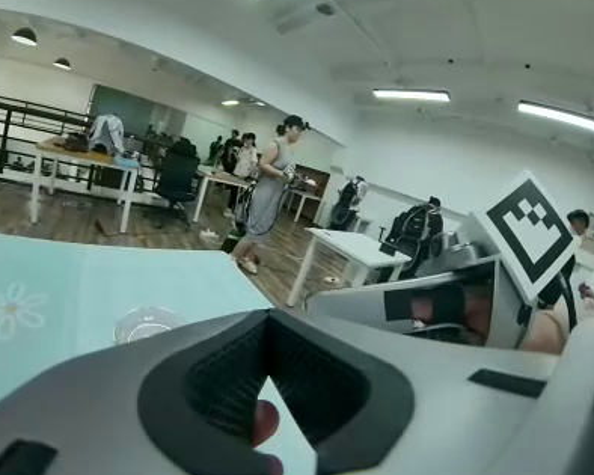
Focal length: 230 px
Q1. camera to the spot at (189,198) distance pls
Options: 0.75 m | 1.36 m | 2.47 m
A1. 2.47 m

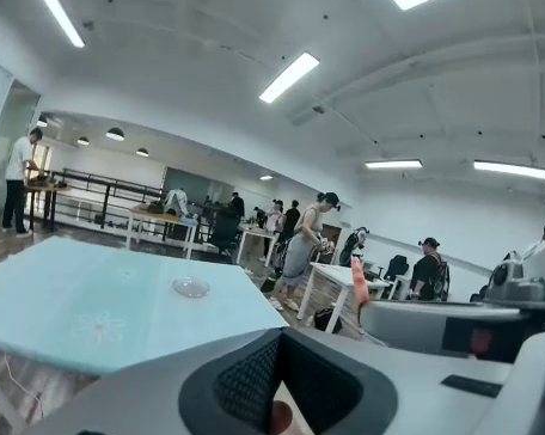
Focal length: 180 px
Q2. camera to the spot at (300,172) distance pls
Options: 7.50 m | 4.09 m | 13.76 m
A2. 4.09 m

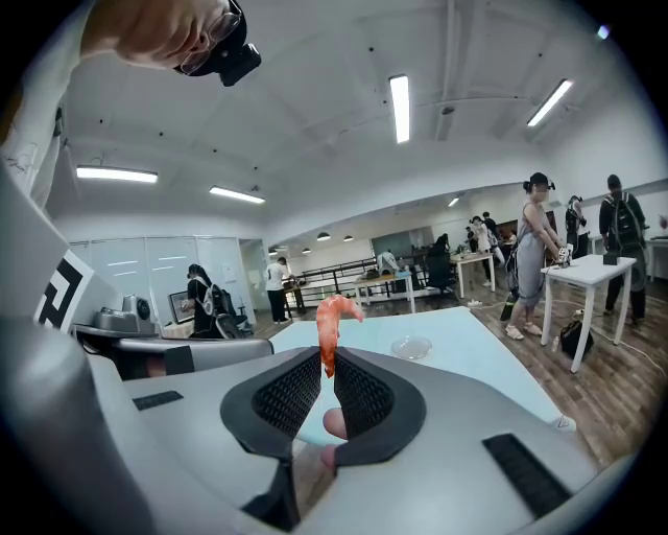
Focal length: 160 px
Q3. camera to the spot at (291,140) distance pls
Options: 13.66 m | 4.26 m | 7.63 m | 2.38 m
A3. 2.38 m

